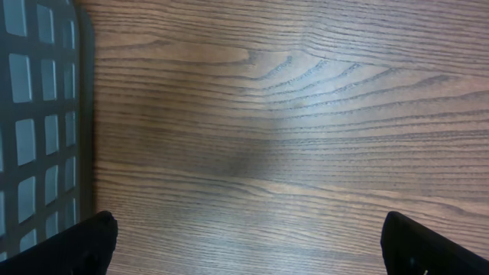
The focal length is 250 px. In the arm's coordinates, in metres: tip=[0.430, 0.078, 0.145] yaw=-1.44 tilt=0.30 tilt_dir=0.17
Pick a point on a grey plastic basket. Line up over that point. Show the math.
Grey plastic basket: pixel (46, 104)
Spot straight below the gripper: (246, 147)
Error right in the image ≈ -0.129 m
Error up in the image ≈ 0.044 m
Image right, in the arm's axes = (cos(yaw), sin(yaw)) = (cos(-1.44), sin(-1.44)) = (0.130, -0.991)
Image up, in the arm's axes = (-sin(yaw), cos(yaw)) = (0.991, 0.130)
Move = error right · image right + error up · image up = -0.129 · (0.130, -0.991) + 0.044 · (0.991, 0.130) = (0.027, 0.134) m
Target = tip + move = (0.430, 0.078) + (0.027, 0.134) = (0.457, 0.212) m
Distance to move = √(0.027² + 0.134²) = 0.137 m
Lined up before moving (within 0.02 m)? 0.137 ≥ 0.02, so no
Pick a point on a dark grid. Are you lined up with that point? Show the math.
Dark grid: pixel (21, 45)
Spot straight below the gripper: (246, 147)
Error right in the image ≈ -0.123 m
Error up in the image ≈ 0.077 m
Image right, in the arm's axes = (cos(yaw), sin(yaw)) = (cos(-1.44), sin(-1.44)) = (0.130, -0.991)
Image up, in the arm's axes = (-sin(yaw), cos(yaw)) = (0.991, 0.130)
Move = error right · image right + error up · image up = -0.123 · (0.130, -0.991) + 0.077 · (0.991, 0.130) = (0.060, 0.132) m
Target = tip + move = (0.430, 0.078) + (0.060, 0.132) = (0.490, 0.210) m
Distance to move = √(0.060² + 0.132²) = 0.145 m
Lined up (within 0.02 m)? 0.145 ≥ 0.02, so no
